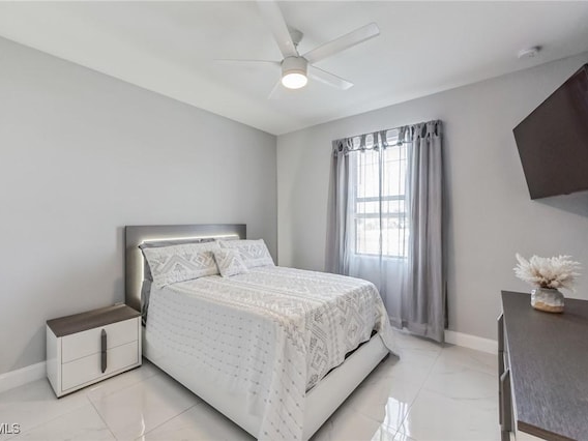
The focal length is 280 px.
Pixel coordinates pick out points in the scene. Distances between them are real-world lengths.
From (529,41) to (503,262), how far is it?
6.03 feet

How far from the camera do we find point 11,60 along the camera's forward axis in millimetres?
1999

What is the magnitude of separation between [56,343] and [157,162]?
1842 millimetres

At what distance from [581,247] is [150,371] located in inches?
146

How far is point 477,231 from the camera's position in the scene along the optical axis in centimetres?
285

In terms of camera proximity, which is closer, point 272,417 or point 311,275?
point 272,417

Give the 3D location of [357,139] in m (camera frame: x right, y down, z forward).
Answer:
(0.79, -1.03, 3.54)

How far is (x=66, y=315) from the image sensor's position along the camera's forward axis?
2251mm

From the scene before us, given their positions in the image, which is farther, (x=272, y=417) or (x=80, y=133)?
(x=80, y=133)

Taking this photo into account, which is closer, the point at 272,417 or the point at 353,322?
the point at 272,417

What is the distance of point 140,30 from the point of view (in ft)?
6.41

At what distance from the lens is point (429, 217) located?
2.98 m

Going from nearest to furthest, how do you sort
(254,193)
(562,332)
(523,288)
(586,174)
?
1. (562,332)
2. (586,174)
3. (523,288)
4. (254,193)

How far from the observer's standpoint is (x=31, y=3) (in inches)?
66.4

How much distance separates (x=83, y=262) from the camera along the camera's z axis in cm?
235

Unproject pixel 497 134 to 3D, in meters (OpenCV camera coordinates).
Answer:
(1.91, -0.82, 2.73)

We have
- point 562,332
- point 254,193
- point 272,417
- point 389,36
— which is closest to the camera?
point 562,332

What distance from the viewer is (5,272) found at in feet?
6.44

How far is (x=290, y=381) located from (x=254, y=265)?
1800 millimetres

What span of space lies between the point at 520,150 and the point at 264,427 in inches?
105

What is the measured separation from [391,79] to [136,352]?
342 centimetres

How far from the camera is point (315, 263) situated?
13.2 feet

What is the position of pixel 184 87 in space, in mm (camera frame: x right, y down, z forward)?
(-1139, -1380, 2803)
